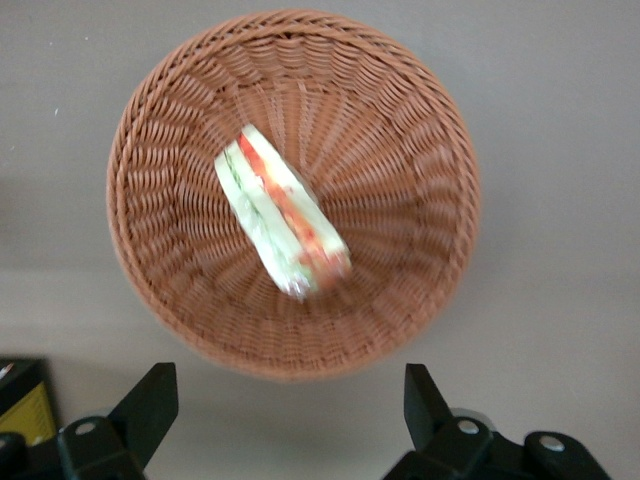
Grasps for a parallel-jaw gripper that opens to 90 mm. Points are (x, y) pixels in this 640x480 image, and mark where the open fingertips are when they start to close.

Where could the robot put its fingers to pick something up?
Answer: [[259, 290], [339, 188]]

